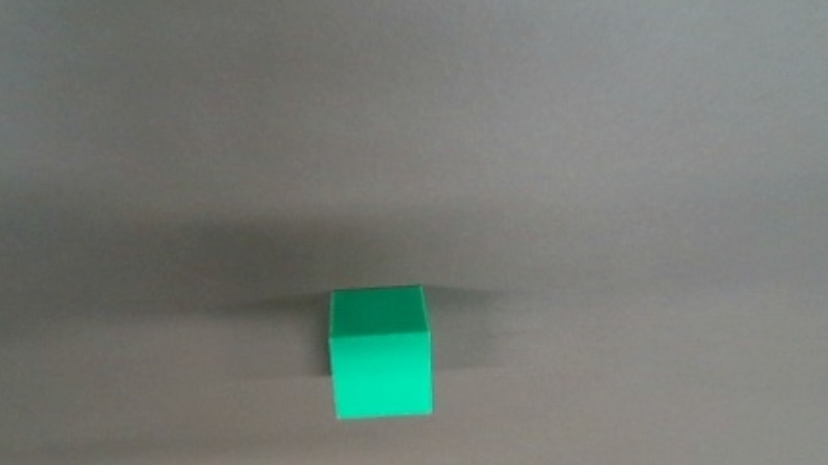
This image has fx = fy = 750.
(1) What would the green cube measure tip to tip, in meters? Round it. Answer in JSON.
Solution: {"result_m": 0.05}
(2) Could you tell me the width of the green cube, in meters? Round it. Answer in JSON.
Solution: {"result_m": 0.03}
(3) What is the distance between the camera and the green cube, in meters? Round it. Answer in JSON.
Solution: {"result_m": 0.25}
